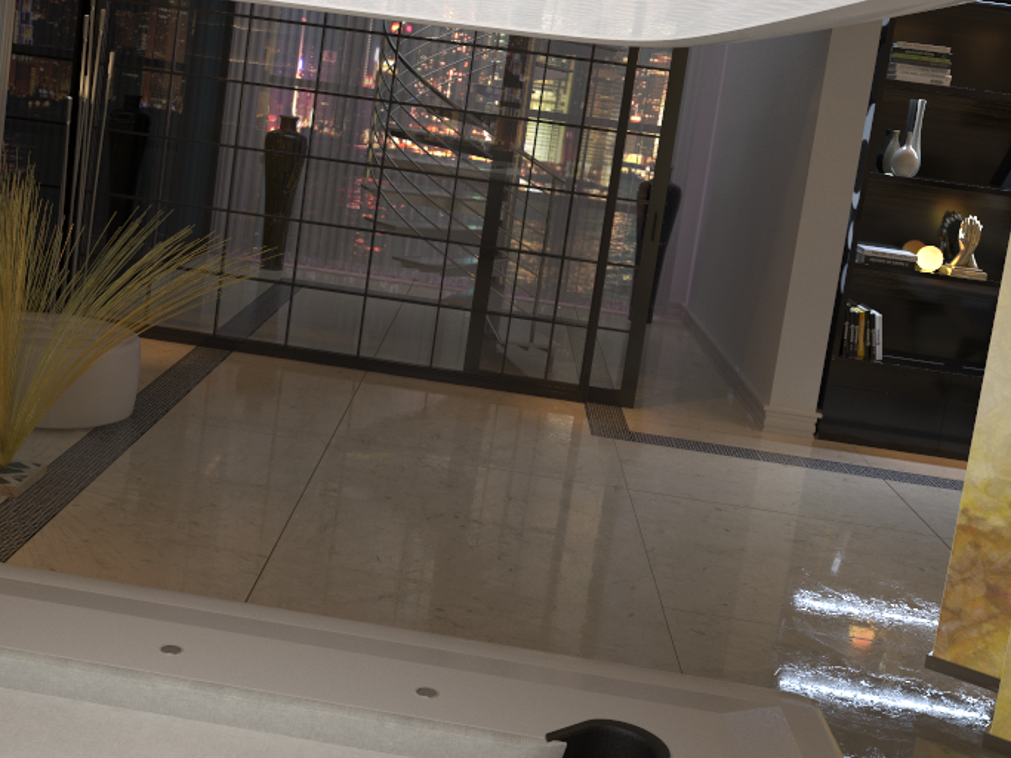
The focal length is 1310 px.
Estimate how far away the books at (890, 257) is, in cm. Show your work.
Opposite edges: (856, 253), (917, 260)
Real size: about 31.6 cm
Size in pixels = sqrt((917 - 856)^2 + (260 - 253)^2) = 61 px
Distance = focal length * real size / size in pixels = 1310 * 31.6 / 61 = 678.6 cm
